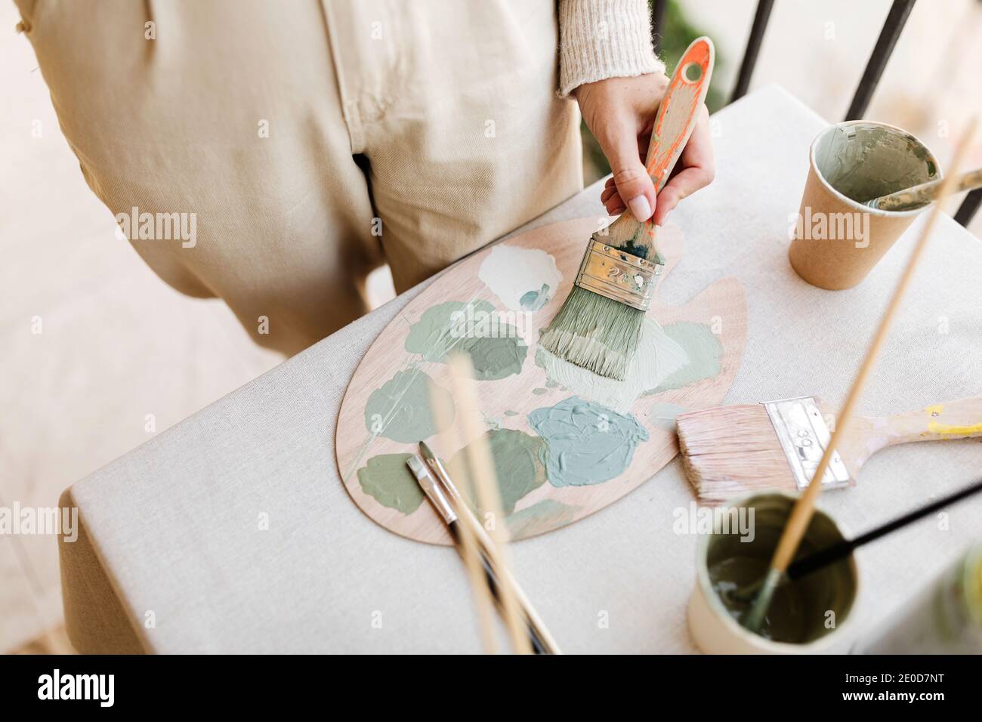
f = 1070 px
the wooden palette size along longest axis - 24.6 cm.
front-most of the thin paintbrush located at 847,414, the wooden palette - The thin paintbrush.
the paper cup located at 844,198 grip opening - 6.5 cm.
